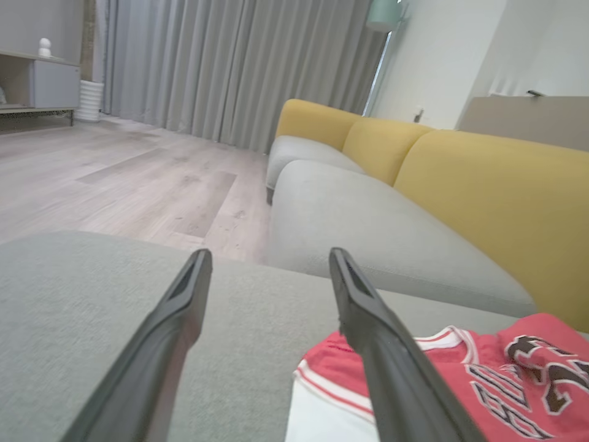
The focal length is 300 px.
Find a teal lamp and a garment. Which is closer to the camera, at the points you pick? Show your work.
Teal lamp: pixel (383, 17), depth ≈ 260.8 cm
Garment: pixel (542, 390), depth ≈ 25.2 cm
Compare the depths: 25.2 < 260.8
Answer: garment
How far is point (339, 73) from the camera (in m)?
3.28
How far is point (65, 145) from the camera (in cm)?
194.3
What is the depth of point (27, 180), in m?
1.33
